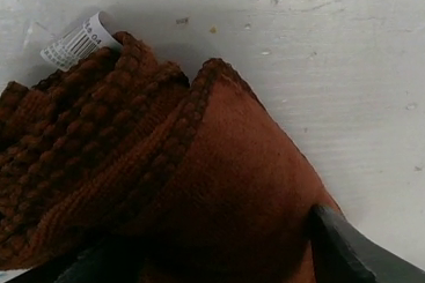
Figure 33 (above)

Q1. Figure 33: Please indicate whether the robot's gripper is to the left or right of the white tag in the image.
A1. right

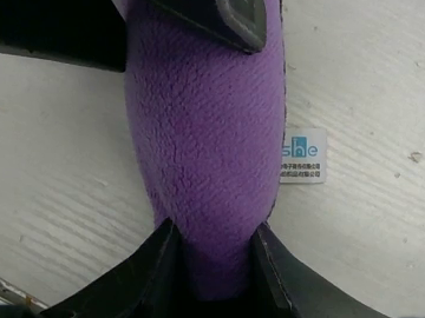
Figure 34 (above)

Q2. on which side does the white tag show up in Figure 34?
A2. right

